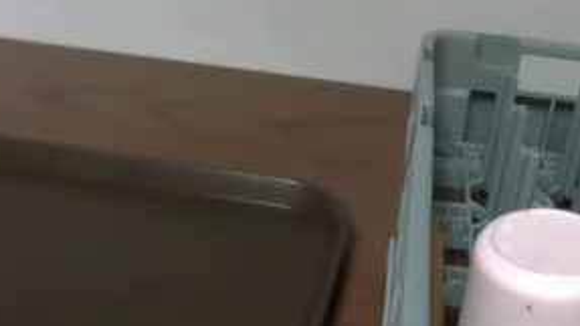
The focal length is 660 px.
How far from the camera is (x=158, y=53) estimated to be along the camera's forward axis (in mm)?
660

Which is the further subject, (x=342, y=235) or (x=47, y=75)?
(x=47, y=75)

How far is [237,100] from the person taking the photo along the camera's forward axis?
585 millimetres

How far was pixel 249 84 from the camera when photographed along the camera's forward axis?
616mm

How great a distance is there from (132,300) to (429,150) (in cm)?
17.7

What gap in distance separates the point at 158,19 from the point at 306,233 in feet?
1.050

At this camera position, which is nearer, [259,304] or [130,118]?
[259,304]

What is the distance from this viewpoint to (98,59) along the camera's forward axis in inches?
25.57

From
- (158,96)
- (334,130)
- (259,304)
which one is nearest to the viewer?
(259,304)

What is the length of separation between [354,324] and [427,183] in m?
0.107

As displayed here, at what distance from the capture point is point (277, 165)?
0.490 metres

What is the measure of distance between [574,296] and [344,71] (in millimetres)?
432

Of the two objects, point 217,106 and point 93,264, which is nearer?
point 93,264

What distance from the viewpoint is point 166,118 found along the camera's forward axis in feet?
1.805

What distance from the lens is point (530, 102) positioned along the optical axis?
462 mm

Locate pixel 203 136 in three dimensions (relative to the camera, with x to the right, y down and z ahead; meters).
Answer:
(-0.065, -0.020, 0.524)

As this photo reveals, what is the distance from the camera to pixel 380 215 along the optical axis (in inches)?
17.19

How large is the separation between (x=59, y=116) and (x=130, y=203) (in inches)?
5.83

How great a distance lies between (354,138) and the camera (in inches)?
20.82

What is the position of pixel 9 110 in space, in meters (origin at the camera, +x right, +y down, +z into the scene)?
(-0.219, -0.041, 0.556)

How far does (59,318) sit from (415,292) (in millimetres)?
210

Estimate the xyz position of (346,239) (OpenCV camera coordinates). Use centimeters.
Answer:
(3.6, 4.8, 40.4)

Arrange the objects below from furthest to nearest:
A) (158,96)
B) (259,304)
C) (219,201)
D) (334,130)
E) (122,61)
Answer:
(122,61) → (158,96) → (334,130) → (219,201) → (259,304)
